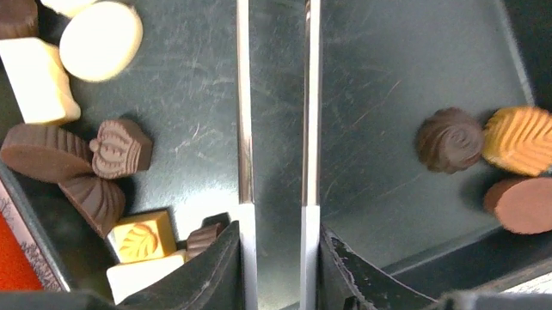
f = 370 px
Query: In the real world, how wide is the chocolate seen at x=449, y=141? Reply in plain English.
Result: From the image, the width of the chocolate seen at x=449, y=141 is estimated at 27 mm.
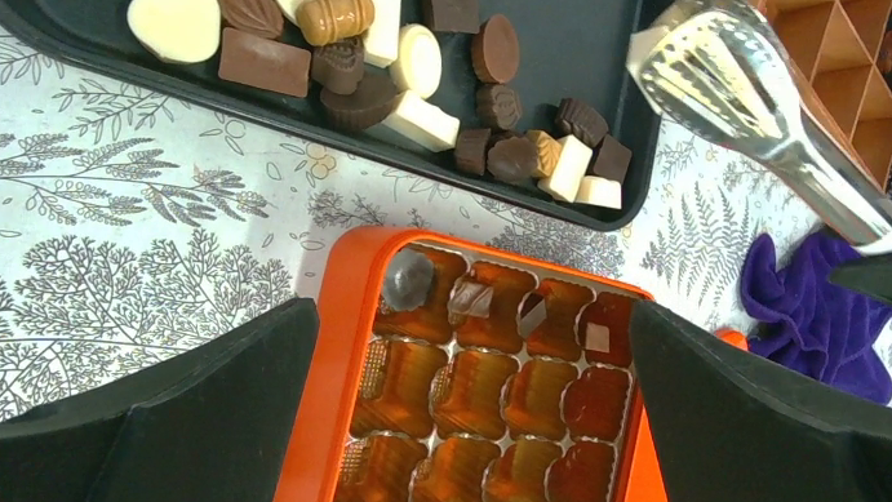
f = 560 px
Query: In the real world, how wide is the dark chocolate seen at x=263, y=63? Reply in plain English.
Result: From the image, the width of the dark chocolate seen at x=263, y=63 is estimated at 20 mm.
